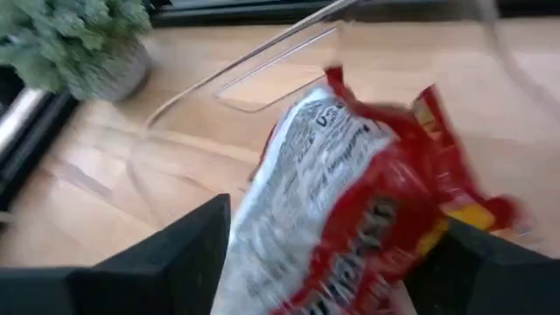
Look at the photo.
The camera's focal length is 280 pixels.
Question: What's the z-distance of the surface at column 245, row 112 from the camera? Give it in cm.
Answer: Its depth is about 27.4cm.

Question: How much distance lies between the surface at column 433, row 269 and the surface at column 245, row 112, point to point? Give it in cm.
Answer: They're about 22.5cm apart.

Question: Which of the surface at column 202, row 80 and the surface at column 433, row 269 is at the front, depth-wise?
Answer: Closer: the surface at column 433, row 269

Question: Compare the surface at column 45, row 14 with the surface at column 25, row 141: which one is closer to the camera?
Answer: The closer one is the surface at column 45, row 14.

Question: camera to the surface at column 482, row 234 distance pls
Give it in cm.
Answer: That's 6.9cm.

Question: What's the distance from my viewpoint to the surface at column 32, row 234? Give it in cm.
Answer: The surface at column 32, row 234 sits about 32.0cm away.

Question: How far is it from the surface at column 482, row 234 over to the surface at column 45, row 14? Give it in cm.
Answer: Close to 36.1cm.

